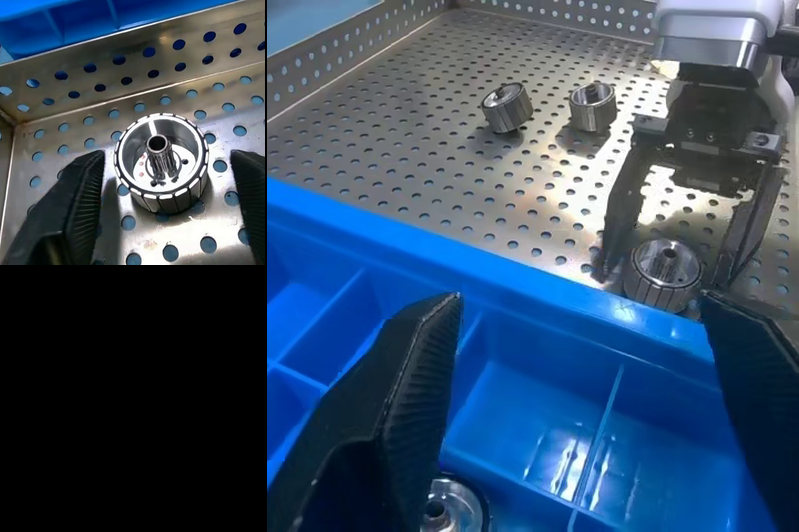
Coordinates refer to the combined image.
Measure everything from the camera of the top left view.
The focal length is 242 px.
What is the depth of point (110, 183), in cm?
11.2
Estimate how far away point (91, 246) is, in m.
0.084
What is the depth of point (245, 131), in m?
0.114
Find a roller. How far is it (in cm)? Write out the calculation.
Pixel: (160, 162)
Edge pixels: (161, 113), (161, 212)
Size in the image = 212 - 113 = 99 px
Physical size ≈ 3.8 cm
Depth = focal length * physical size / size in the image = 242 * 3.8 / 99 = 9.3 cm
